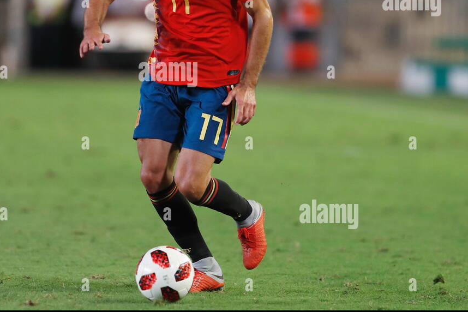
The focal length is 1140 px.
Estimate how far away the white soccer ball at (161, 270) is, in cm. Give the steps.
Opposite edges: (135, 275), (194, 275)
Physical size: about 30.6 cm
Apparent size = 194 - 135 = 59 px
Depth = focal length * physical size / apparent size = 1140 * 30.6 / 59 = 591.3 cm
